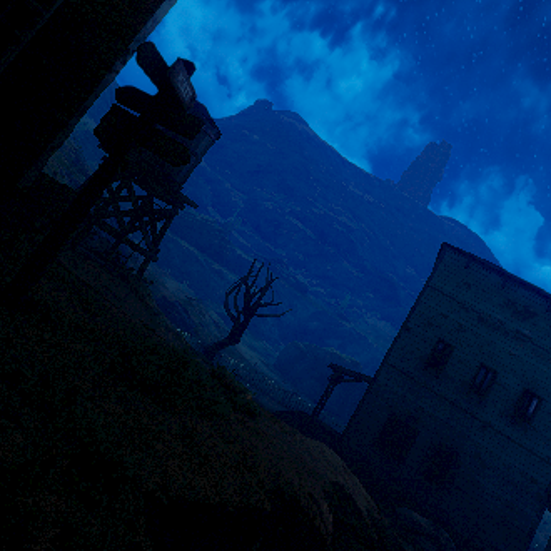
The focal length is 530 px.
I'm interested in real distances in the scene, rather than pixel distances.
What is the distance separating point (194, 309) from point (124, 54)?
3736cm

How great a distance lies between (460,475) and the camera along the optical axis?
22.9 meters

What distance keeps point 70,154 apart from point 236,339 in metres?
20.7

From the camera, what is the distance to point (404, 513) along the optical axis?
779 inches

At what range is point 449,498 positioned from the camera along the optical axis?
74.8 feet

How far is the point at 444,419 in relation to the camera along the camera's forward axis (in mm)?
23388

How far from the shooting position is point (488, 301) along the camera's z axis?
23962 millimetres

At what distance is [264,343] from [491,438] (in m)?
50.7

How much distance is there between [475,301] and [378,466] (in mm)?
8229

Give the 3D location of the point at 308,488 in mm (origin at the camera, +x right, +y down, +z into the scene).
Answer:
(408, 2492, 6827)

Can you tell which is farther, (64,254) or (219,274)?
(219,274)

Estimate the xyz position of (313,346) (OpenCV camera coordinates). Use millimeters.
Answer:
(4087, 7250, 58502)

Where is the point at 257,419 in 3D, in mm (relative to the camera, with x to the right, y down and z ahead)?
(-247, 2138, 8583)

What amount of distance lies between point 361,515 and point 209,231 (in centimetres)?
6634

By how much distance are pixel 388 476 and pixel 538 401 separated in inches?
278

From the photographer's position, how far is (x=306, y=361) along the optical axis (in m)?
55.3

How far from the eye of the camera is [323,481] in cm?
766

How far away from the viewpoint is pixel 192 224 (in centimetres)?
7125

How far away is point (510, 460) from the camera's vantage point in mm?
22586
